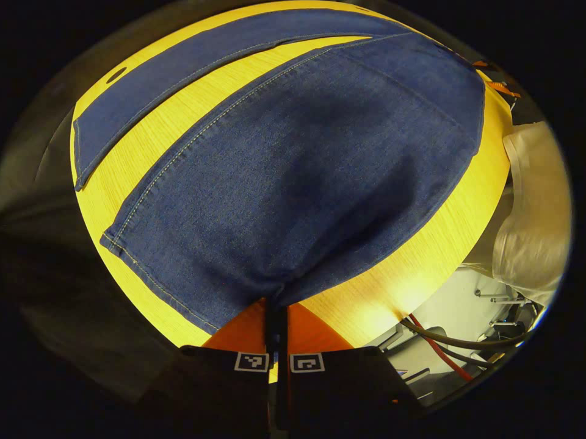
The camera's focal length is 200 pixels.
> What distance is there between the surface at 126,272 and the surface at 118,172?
0.117 m
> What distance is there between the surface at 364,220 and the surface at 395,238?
0.030 m
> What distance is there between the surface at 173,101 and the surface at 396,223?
0.242 m
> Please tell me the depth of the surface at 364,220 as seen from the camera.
0.137 m
